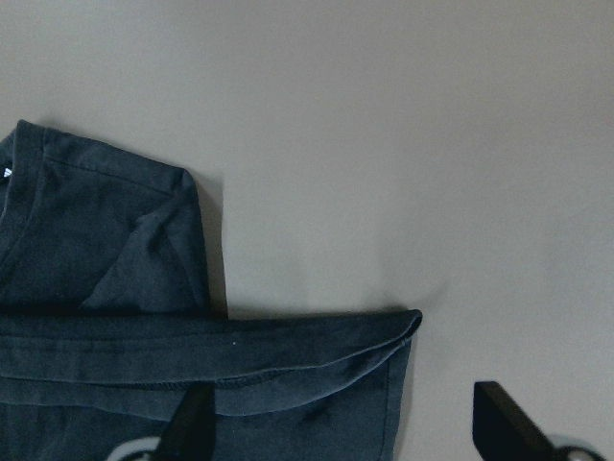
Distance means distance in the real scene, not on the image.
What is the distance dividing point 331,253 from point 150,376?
14.1 cm

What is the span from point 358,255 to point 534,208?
110mm

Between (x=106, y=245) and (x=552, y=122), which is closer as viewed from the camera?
(x=552, y=122)

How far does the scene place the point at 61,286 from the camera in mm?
319

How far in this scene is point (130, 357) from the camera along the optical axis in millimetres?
288

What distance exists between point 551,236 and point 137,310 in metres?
0.270

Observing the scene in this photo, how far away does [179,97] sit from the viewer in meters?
0.303

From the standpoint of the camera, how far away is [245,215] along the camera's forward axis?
0.295 meters

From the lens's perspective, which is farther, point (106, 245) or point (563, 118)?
point (106, 245)

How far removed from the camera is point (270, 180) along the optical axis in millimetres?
291

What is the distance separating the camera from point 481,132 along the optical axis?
270 mm

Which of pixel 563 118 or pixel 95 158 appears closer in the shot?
pixel 563 118

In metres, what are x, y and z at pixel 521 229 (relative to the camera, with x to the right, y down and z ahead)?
(0.131, 0.000, 0.270)

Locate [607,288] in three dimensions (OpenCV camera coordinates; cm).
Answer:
(17.9, 3.5, 26.3)

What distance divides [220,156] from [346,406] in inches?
7.17

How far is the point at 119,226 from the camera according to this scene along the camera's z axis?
30.9 centimetres

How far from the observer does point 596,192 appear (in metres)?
0.262

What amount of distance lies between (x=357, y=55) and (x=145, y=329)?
0.729ft

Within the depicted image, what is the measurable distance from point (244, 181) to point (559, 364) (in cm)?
22.7

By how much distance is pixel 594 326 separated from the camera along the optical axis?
265 mm

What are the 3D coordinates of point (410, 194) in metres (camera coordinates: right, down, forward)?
(0.065, -0.022, 0.277)
